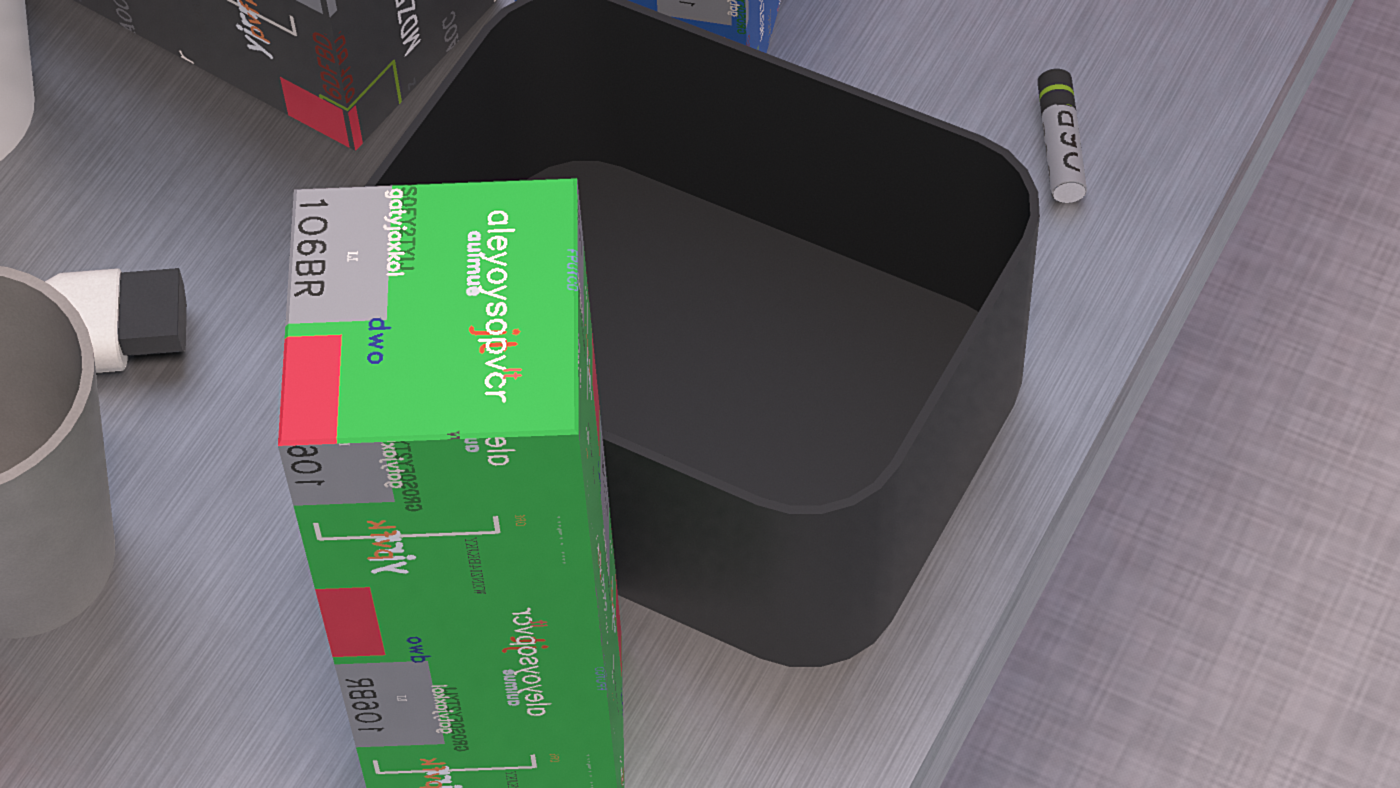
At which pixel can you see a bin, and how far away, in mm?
[758,307], 865 mm

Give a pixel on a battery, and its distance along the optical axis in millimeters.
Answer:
[1061,136], 889 millimeters

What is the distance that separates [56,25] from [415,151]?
181 millimetres

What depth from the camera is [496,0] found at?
938 millimetres

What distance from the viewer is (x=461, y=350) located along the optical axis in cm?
61.6

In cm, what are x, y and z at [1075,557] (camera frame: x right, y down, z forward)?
(23.0, 10.0, 183.5)

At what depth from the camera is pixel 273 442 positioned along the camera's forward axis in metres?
0.85

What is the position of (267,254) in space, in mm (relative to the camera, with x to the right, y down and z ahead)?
(-128, -41, 885)

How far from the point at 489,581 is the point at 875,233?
245 millimetres

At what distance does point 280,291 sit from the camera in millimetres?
877

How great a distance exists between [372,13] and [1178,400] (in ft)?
3.62

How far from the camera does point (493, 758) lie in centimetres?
71.8

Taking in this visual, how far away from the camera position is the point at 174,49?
3.041ft

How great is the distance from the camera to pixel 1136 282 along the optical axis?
2.855ft

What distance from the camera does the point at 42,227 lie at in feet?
2.93

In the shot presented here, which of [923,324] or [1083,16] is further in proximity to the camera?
[1083,16]

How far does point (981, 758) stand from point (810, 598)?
3.312ft

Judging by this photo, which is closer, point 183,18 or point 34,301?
point 34,301

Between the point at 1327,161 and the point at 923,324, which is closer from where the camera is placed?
the point at 923,324
